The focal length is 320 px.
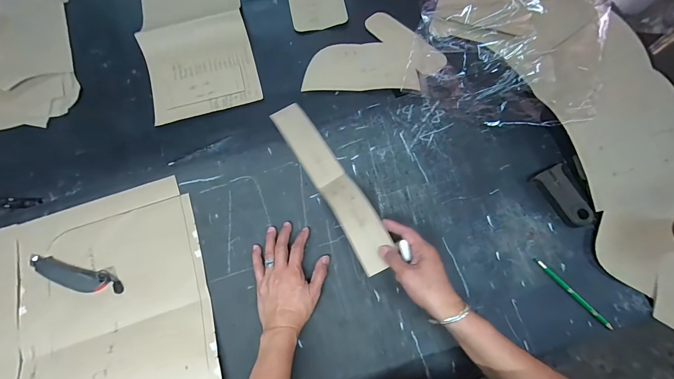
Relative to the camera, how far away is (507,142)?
0.607 metres

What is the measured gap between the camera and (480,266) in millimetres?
538

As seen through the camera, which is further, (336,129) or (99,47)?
(99,47)

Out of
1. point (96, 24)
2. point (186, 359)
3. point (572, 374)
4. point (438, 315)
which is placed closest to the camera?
point (438, 315)

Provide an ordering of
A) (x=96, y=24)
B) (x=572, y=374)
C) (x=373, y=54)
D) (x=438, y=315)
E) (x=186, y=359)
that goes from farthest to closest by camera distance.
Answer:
(x=572, y=374) > (x=96, y=24) > (x=373, y=54) > (x=186, y=359) > (x=438, y=315)

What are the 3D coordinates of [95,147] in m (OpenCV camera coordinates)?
(-0.506, -0.088, 0.665)

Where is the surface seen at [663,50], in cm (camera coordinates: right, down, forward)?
(152.3, -64.9, 148.2)

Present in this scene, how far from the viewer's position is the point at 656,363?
1.279 metres

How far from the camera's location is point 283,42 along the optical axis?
0.736 m

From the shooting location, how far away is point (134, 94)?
27.45 inches

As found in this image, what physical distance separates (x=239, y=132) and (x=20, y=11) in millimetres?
667

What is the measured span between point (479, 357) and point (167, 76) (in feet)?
2.571

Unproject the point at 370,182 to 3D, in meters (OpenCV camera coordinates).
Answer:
(0.064, -0.014, 0.595)

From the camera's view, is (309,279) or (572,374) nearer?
(309,279)

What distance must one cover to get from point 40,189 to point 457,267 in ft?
2.656

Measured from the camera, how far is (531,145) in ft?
1.978

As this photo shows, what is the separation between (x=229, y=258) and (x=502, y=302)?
467 mm

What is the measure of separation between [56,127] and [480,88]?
2.937ft

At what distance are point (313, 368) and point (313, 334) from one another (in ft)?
0.159

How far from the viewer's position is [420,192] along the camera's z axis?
0.585m

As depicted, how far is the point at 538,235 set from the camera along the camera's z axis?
1.817ft

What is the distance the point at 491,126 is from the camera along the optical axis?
0.612 m

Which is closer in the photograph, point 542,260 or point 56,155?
point 542,260
